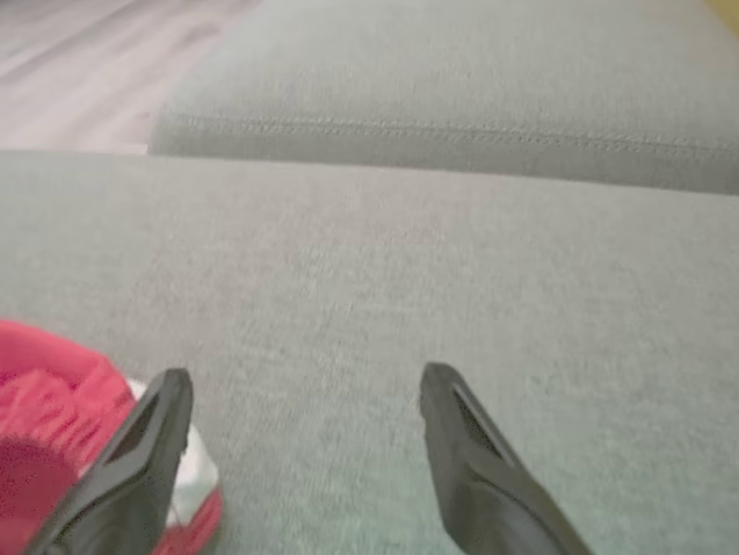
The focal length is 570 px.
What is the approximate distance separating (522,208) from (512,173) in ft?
0.594

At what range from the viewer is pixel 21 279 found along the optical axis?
0.717ft

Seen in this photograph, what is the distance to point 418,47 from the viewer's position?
0.526 metres

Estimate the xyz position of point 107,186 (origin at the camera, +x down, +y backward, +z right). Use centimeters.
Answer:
(-4.9, -29.5, -13.9)

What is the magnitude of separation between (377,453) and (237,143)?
1.252 ft

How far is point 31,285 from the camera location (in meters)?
0.216

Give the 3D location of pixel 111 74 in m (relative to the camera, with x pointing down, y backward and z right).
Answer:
(-0.569, -1.583, -0.721)

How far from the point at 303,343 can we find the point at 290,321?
1.3 centimetres

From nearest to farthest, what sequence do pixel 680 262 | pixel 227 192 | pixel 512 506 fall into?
1. pixel 512 506
2. pixel 680 262
3. pixel 227 192

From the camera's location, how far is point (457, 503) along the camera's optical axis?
8.3 centimetres

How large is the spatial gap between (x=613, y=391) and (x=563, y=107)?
1.074 feet

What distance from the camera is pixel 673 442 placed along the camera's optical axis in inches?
6.66

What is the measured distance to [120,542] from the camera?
0.223ft

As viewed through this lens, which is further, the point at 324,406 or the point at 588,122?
the point at 588,122

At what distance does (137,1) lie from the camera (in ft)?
7.340

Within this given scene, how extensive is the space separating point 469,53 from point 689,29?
223 millimetres

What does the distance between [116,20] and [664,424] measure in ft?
7.571

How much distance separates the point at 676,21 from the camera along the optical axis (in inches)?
23.28

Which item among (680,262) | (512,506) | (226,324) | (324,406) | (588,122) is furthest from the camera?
(588,122)

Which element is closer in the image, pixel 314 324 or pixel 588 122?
pixel 314 324

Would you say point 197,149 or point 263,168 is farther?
point 197,149

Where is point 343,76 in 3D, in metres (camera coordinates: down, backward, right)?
(-0.168, -0.499, -0.023)

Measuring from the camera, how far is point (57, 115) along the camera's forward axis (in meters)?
1.363
